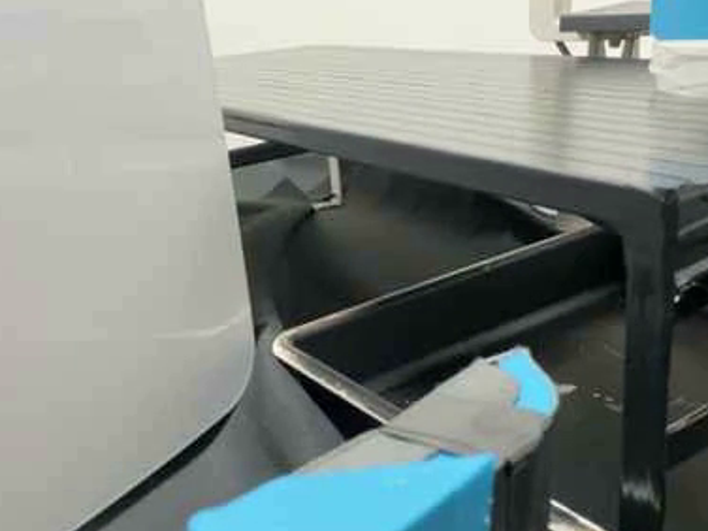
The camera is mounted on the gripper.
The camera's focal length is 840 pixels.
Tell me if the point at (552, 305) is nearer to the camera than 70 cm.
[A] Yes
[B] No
A
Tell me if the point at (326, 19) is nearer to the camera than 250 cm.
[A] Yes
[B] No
A
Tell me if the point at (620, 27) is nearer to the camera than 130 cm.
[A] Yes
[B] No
A
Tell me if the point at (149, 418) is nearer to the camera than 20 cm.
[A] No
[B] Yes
A
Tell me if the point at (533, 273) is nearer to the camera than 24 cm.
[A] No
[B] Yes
A
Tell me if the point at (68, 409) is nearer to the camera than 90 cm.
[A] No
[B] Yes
B
